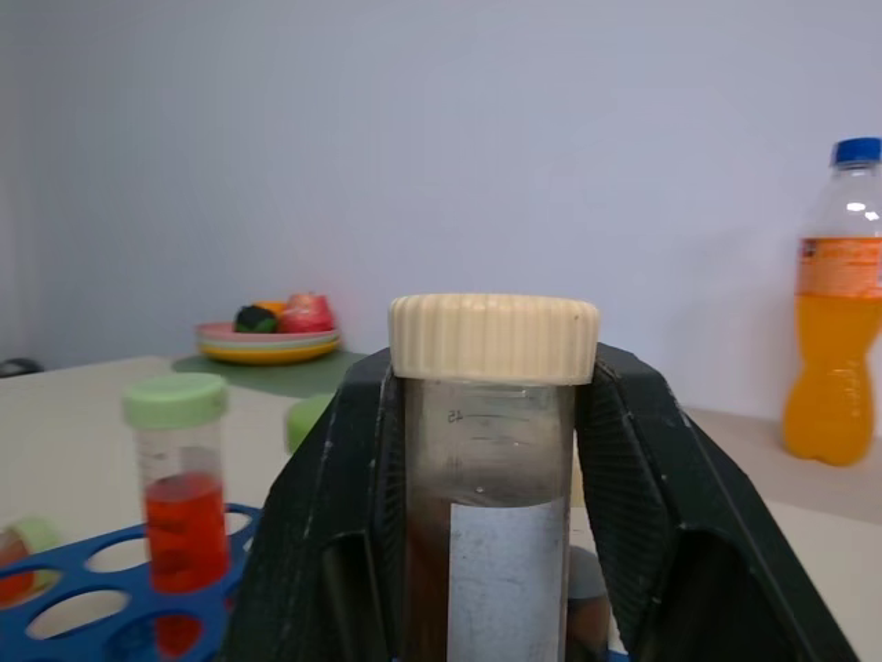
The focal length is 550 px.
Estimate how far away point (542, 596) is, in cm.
8.3
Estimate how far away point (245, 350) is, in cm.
68.9
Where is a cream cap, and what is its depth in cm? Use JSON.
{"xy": [516, 338], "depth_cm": 7.4}
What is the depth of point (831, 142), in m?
0.47
